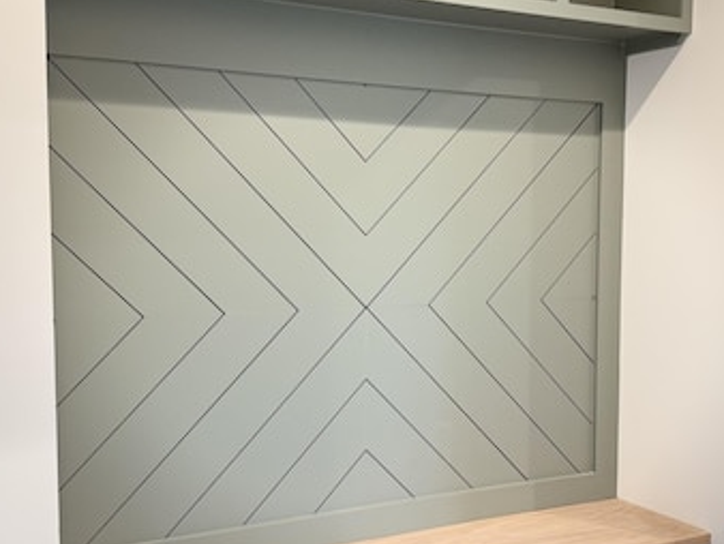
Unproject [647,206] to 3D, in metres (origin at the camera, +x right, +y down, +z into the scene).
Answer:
(0.89, -0.20, 3.03)

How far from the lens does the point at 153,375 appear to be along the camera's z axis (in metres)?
2.49

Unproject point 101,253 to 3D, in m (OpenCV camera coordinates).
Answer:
(-0.63, -0.04, 2.42)

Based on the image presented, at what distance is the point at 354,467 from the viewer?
275cm

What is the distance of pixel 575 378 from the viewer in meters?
3.08

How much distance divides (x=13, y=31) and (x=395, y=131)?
1223 millimetres

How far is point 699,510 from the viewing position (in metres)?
2.85

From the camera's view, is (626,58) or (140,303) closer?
(140,303)

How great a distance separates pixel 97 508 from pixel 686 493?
1688mm

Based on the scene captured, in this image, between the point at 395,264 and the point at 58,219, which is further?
the point at 395,264

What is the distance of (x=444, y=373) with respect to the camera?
2.88m

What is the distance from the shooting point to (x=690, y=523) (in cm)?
288

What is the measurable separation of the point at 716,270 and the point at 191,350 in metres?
1.49

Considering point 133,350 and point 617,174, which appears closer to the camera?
point 133,350

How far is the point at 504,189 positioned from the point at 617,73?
1.82ft

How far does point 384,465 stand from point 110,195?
1061 millimetres

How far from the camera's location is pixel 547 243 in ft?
9.89

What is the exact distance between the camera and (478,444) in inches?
115

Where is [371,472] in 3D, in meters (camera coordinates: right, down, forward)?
(0.03, 0.57, 2.78)

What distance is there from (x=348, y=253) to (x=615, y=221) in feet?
3.07

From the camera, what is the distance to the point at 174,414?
8.27 feet
